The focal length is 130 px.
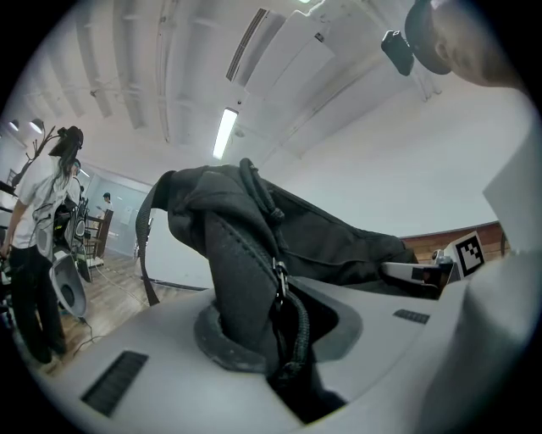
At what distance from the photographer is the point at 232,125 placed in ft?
5.053

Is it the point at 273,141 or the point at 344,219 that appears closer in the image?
the point at 344,219

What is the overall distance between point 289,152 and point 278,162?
0.418 metres

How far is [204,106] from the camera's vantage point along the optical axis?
1707 millimetres

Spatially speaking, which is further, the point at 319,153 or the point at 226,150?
the point at 226,150

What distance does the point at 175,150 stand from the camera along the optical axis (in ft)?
8.382

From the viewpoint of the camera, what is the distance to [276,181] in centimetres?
285.5

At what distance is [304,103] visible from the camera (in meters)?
1.498

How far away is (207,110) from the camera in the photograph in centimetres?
179.2

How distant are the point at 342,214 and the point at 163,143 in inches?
161.21

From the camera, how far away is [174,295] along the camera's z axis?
6.416 ft

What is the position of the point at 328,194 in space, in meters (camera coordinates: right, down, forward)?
(0.717, -0.275, 1.534)

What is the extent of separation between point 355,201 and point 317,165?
90.5cm

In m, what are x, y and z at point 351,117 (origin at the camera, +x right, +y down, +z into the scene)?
(1.097, -1.355, 1.318)

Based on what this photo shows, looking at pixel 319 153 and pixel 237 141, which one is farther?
pixel 237 141

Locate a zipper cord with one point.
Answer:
(284, 318)

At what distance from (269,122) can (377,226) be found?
217.1 centimetres

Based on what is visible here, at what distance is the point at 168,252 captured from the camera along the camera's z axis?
239.1 cm
